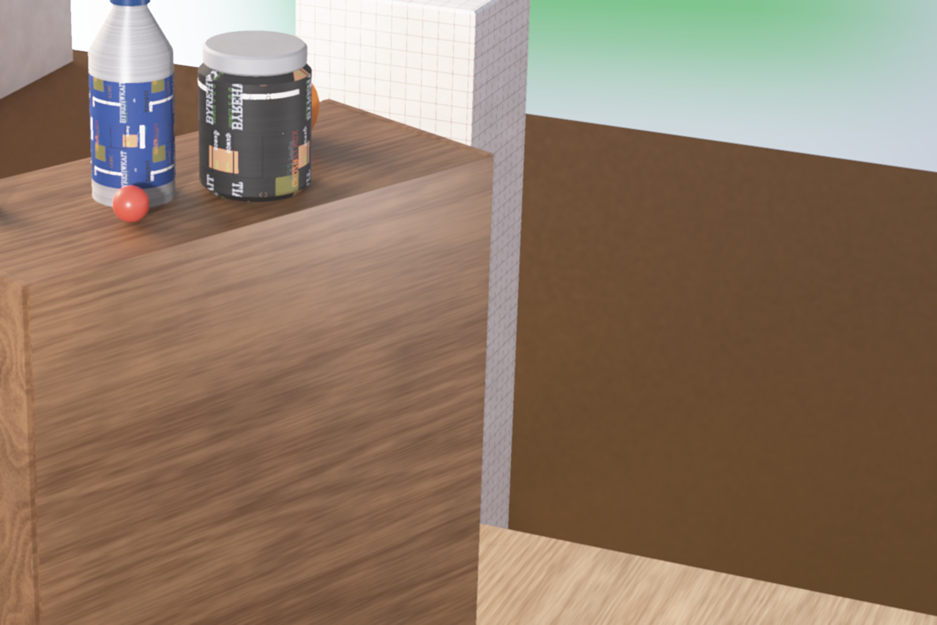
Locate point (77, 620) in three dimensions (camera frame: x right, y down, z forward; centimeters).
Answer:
(-28.5, 22.4, 172.8)

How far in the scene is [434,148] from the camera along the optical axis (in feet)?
6.31

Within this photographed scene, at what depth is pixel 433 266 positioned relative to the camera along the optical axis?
1.90 metres

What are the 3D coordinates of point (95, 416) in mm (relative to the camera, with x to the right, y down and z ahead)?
(-264, 73, 1684)

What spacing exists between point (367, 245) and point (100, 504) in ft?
0.96

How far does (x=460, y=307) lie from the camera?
6.339 feet

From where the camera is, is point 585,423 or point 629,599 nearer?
point 629,599

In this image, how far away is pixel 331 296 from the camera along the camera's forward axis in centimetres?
182.1

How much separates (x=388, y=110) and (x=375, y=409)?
1328 mm

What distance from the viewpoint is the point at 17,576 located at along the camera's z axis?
170.6 cm

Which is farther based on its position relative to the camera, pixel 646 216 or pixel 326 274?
pixel 646 216

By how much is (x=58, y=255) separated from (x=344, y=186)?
25.6 centimetres

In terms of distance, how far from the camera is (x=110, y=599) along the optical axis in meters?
1.75

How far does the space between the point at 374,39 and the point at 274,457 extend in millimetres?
1403

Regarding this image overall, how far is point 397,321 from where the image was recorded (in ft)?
6.18

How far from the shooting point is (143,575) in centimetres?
176.3

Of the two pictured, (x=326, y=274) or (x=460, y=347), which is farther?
(x=460, y=347)
